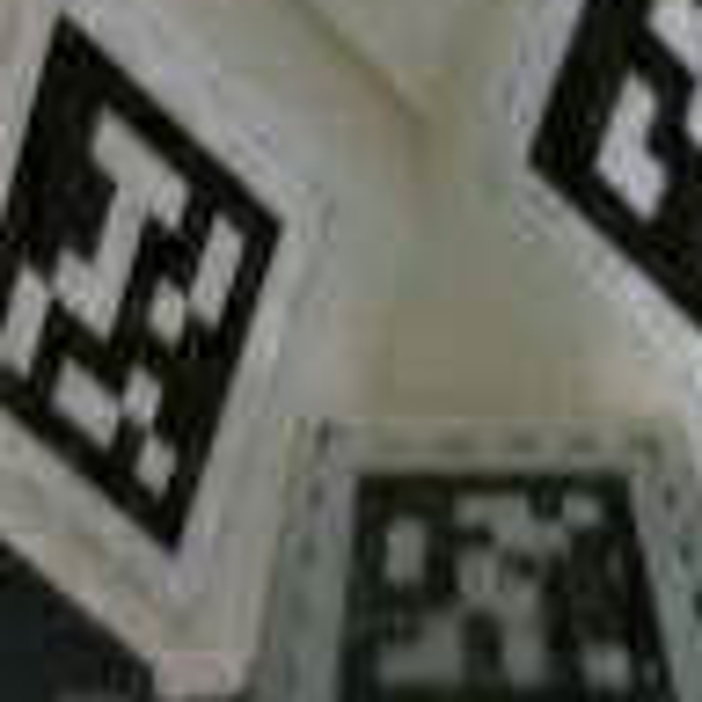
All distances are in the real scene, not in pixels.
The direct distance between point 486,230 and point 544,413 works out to 0.01 m.
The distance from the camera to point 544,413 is 0.09 m.
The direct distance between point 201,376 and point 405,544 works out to 0.03 m.
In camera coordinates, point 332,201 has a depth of 0.09 m.
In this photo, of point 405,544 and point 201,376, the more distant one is point 201,376.
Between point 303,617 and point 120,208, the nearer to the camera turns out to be point 303,617.
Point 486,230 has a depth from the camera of 0.09 m.
